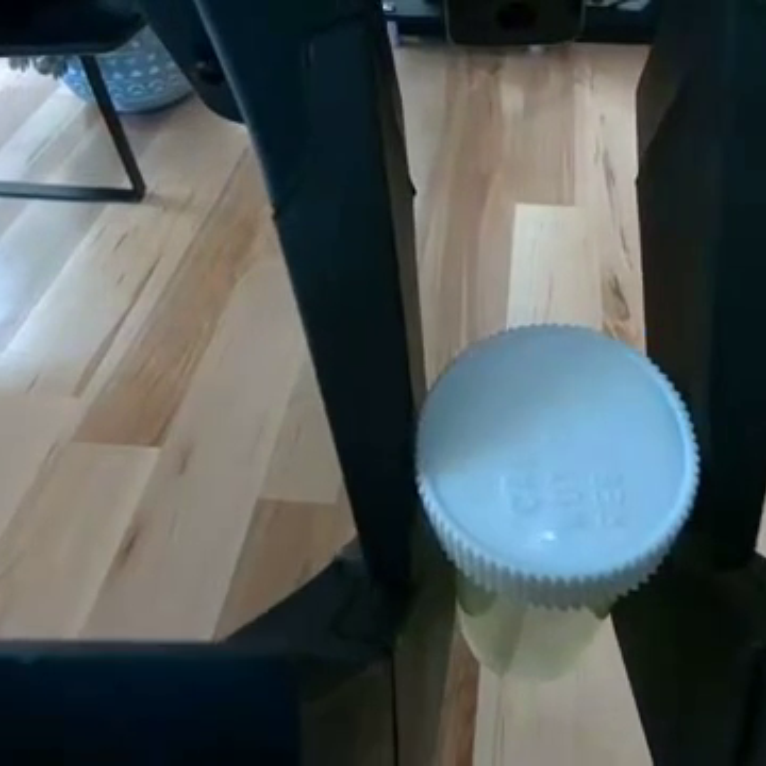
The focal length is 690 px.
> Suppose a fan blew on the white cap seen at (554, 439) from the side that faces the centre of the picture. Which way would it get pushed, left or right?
right
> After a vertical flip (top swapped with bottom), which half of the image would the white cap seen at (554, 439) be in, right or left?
right
